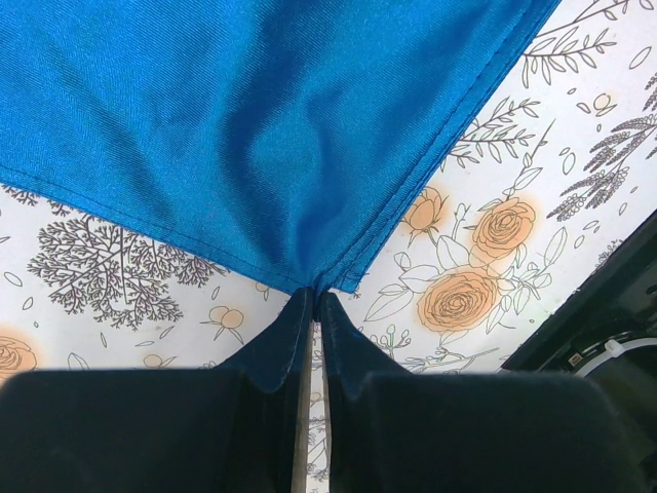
Operator: Work out how far point (59, 219) is from point (118, 86). Use mm.
Robot: Approximately 53 mm.
Operator: What is the true 3D distance from point (354, 107) to point (534, 61)? Use mm.
Robot: Approximately 62 mm.
Operator: Give me the range from the camera to point (22, 350). Use mm.
Robot: Approximately 169 mm.
